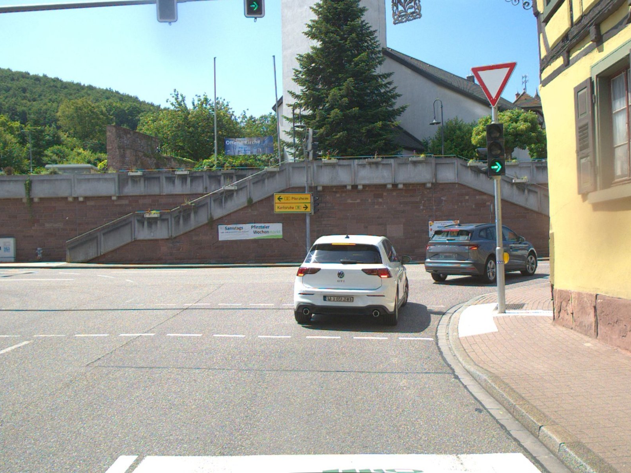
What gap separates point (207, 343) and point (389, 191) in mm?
27056

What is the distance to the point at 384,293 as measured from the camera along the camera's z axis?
997cm

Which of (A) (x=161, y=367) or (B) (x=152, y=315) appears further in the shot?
(B) (x=152, y=315)

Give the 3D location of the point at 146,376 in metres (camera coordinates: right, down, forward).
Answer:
(-1.80, 1.43, 6.89)

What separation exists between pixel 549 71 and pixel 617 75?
6.50 ft

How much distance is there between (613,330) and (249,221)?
28.5 metres

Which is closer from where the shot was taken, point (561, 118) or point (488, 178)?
point (561, 118)

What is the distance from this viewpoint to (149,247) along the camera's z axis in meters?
35.3

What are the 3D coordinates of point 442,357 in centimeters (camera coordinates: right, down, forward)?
(159, 144, 789)

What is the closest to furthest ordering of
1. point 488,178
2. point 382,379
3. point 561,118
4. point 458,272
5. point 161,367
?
point 382,379
point 161,367
point 561,118
point 458,272
point 488,178

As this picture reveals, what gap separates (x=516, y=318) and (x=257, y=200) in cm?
2572

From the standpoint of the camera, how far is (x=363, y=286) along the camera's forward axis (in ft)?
33.0

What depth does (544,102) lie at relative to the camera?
32.1ft

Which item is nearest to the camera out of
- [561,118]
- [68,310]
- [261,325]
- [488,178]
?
[561,118]

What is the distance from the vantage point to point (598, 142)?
7920 millimetres

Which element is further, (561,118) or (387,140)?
(387,140)

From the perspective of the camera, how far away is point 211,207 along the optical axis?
115ft

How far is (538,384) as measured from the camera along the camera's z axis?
5942 millimetres

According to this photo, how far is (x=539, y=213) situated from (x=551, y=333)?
28.0 m

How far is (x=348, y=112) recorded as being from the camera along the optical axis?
130 feet

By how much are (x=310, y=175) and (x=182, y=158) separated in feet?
87.4

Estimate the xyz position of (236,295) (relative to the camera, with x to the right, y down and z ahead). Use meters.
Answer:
(-1.92, 1.36, 15.44)

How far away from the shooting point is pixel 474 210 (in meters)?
35.0
